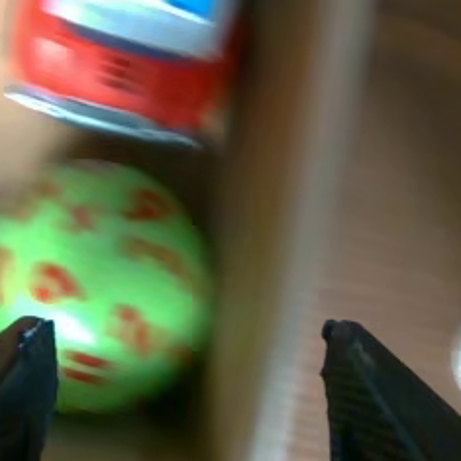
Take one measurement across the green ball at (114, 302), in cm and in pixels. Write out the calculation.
Real span: about 6.4 cm
Edges: (11, 199), (180, 368)
Apparent span = sqrt((180 - 11)^2 + (368 - 199)^2) = 239 px
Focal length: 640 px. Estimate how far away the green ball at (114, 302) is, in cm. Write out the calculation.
Depth = focal length * real span / apparent span = 640 * 6.4 / 239 = 17.1 cm
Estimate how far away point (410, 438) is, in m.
0.064
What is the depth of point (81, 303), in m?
0.154
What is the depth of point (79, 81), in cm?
16.7
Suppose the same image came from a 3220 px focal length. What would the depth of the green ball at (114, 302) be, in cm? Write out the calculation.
Depth = focal length * real span / apparent span = 3220 * 6.4 / 239 = 86.2 cm
